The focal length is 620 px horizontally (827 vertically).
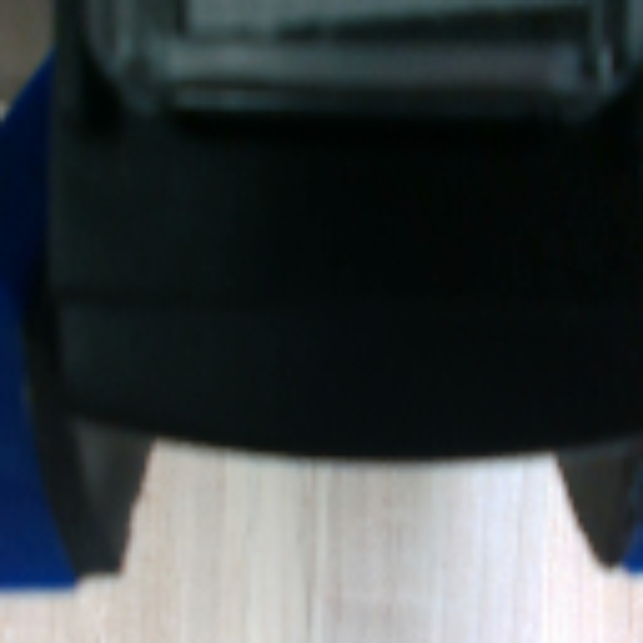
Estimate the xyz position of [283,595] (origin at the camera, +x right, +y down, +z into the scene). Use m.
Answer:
(-0.011, 0.060, 0.180)

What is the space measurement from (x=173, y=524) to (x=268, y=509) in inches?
1.10

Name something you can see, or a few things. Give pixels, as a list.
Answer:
- fryer (329, 278)

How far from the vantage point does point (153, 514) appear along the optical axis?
181 mm

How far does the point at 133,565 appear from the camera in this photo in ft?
0.597

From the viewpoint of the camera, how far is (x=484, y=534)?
17.8 cm

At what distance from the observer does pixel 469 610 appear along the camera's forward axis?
17.8cm

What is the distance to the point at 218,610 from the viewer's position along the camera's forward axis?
0.181 metres

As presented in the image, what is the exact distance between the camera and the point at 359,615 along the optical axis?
17.9 centimetres

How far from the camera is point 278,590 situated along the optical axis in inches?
7.08

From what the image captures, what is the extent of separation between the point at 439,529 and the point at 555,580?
34 mm

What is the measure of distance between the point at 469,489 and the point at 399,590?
0.029m

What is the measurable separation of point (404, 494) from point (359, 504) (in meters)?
0.013

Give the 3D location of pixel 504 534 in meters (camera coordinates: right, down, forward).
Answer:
(0.052, 0.046, 0.178)

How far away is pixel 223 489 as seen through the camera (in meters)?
0.180
